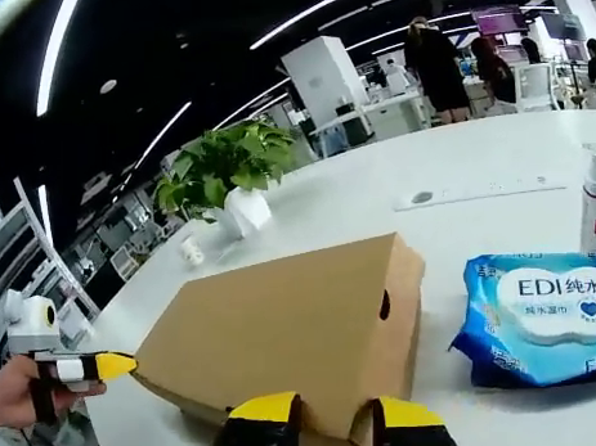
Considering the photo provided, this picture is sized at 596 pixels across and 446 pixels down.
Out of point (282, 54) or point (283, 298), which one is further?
point (282, 54)

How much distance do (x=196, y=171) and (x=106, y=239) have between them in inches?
235.57

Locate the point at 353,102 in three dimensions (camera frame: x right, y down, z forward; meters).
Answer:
(0.981, -2.382, 4.832)

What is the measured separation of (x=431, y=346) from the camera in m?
0.190

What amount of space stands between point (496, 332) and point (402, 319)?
6.7 centimetres

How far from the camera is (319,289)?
0.168 meters

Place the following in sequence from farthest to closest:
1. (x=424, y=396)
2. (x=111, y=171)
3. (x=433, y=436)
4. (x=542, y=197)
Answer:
(x=111, y=171) → (x=542, y=197) → (x=424, y=396) → (x=433, y=436)

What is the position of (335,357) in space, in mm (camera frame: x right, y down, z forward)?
(17, 65, 119)

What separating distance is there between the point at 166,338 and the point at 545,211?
1.529 ft

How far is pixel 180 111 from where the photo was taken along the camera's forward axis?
4.758 metres

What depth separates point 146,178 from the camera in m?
5.891

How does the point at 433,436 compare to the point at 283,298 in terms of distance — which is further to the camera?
the point at 283,298

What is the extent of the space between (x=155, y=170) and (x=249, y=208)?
650.5 centimetres

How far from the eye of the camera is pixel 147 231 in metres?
4.794

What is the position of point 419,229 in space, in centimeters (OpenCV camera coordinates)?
(16.7, 0.5, 35.2)

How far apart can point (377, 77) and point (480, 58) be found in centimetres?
385.3

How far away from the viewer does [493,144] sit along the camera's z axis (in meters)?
0.497

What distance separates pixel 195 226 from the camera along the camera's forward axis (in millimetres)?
1415

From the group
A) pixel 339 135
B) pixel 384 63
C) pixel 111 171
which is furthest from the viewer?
pixel 384 63

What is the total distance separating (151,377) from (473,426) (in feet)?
0.878

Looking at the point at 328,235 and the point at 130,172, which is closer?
the point at 328,235

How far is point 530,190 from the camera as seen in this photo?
290 mm

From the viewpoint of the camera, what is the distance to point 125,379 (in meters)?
0.403
